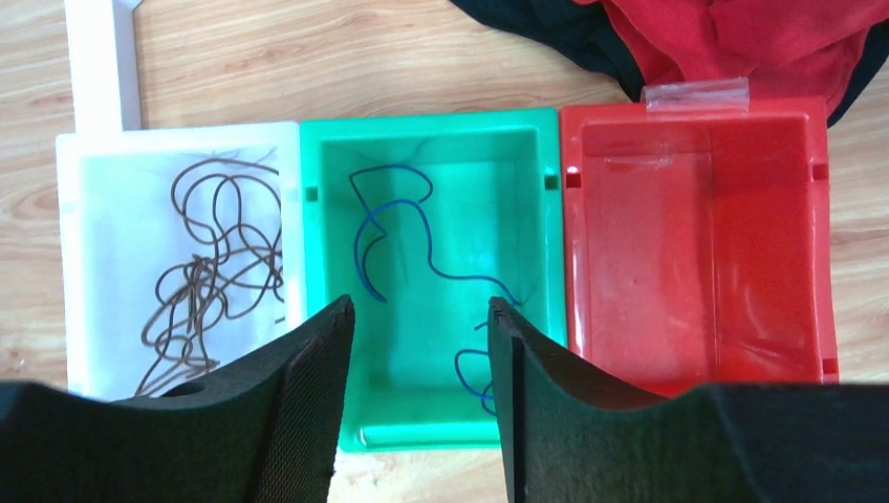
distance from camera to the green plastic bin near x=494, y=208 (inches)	11
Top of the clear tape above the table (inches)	3
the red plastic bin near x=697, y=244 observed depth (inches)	11
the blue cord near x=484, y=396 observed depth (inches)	11
